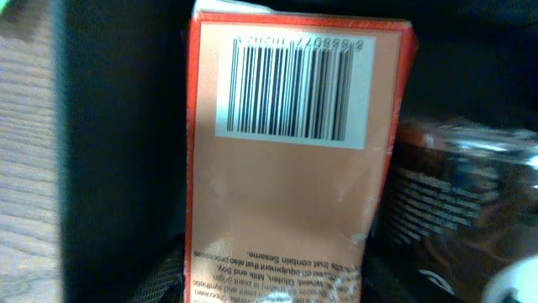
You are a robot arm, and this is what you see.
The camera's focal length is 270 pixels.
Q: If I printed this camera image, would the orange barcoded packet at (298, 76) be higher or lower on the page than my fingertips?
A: higher
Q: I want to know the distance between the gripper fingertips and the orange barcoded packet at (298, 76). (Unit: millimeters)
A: 59 mm
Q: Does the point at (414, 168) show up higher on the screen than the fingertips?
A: yes
